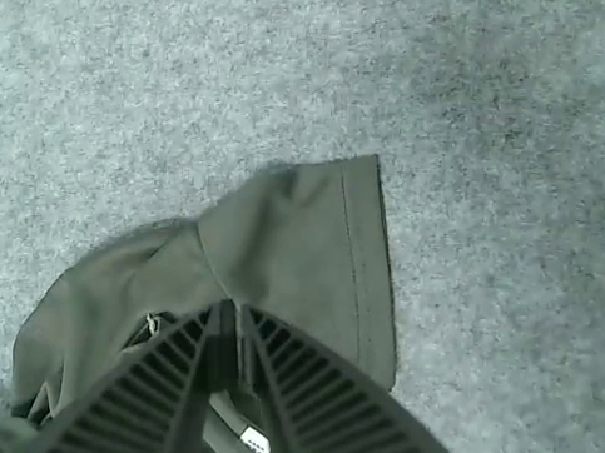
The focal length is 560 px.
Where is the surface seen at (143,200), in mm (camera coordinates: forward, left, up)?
(307, 88, 14)

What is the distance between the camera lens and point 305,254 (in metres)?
0.282

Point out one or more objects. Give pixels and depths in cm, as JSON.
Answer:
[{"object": "dark shirt", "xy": [297, 245], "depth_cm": 28.2}]

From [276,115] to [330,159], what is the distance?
0.122 ft

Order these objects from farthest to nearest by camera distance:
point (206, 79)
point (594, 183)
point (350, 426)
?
point (206, 79) > point (594, 183) > point (350, 426)

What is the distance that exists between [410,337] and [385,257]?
1.58 inches

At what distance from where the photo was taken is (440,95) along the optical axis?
280 millimetres

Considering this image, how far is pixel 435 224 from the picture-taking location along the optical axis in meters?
0.277

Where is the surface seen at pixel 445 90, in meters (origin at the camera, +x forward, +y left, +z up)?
(0.280, -0.069, 0.066)

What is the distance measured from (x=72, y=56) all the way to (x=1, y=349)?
0.174m

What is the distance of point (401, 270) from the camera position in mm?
279

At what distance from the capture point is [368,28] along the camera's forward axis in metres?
0.289

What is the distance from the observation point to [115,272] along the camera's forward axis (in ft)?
0.943

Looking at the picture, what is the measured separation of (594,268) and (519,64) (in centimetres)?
10.0

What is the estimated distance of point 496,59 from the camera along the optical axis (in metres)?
0.276

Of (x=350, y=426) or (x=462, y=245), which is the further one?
(x=462, y=245)

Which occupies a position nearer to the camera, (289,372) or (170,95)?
(289,372)

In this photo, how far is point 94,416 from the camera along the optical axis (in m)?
0.090
